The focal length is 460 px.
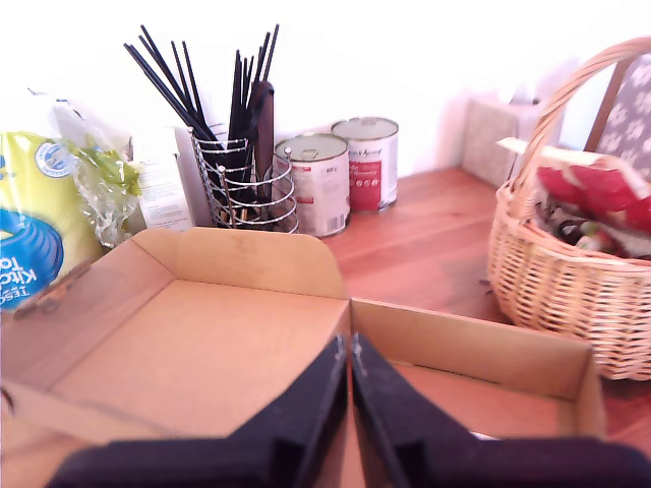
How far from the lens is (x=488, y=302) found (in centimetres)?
50.6

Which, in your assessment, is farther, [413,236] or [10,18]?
[413,236]

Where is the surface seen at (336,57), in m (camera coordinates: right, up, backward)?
(0.005, 0.271, -0.651)

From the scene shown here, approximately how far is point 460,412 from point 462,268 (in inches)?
8.53

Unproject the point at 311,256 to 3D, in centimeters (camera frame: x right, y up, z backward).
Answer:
(-1.8, -0.6, -40.8)

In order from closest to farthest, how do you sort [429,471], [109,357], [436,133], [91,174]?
[429,471], [109,357], [91,174], [436,133]

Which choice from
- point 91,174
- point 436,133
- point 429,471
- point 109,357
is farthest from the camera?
point 436,133

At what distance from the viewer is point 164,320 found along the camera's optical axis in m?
0.42

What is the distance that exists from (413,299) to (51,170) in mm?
397

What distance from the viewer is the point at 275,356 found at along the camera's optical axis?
14.42 inches

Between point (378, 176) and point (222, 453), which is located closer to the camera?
point (222, 453)

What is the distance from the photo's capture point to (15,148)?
434 millimetres

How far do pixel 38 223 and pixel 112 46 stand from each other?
22.2 cm

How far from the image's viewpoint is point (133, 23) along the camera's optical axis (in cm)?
53.3

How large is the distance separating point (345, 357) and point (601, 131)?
0.87 metres

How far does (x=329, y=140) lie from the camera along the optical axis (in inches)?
24.83

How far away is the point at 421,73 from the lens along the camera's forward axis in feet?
2.35

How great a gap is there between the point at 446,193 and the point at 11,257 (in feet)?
1.92

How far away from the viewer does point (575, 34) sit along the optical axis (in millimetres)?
798

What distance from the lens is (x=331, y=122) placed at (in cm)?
69.7

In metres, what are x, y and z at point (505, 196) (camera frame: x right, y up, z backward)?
(0.170, 0.052, -0.455)

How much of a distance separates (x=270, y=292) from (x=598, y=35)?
0.78 m

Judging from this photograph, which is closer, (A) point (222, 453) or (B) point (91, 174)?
(A) point (222, 453)
